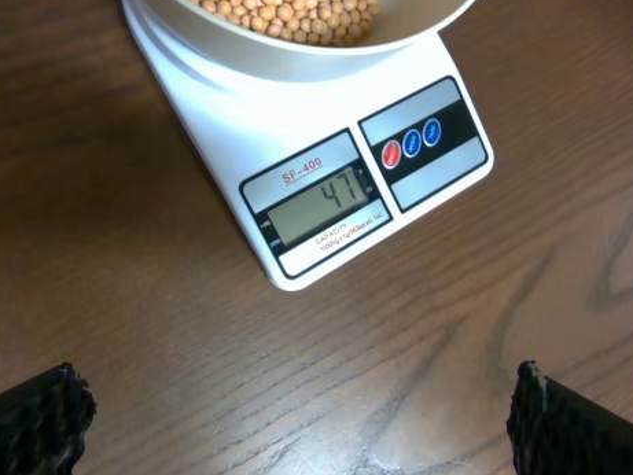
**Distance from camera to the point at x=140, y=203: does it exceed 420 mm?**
no

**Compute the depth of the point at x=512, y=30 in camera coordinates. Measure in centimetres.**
about 29.9 cm

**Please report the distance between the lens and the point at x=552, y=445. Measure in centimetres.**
about 8.4 cm

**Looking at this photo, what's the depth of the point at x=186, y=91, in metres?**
about 0.212 m

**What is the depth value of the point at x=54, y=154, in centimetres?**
about 21.4 cm

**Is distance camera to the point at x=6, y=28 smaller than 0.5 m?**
yes

